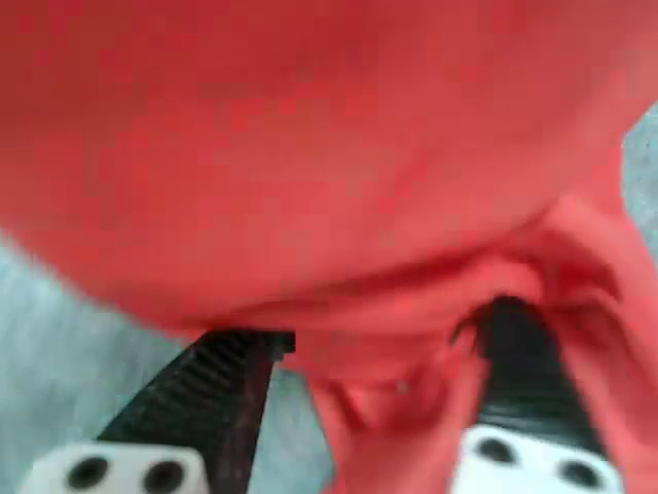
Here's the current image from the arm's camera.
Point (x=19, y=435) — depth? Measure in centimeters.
15.8 cm or so.
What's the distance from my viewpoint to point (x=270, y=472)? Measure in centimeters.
17.6 cm.
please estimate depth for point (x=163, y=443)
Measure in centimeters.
Close to 8.0 cm.
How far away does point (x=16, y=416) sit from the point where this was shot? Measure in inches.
Maybe 6.2 in.
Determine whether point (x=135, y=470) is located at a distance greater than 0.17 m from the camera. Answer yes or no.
no
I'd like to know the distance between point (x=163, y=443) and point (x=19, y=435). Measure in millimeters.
It's about 113 mm.
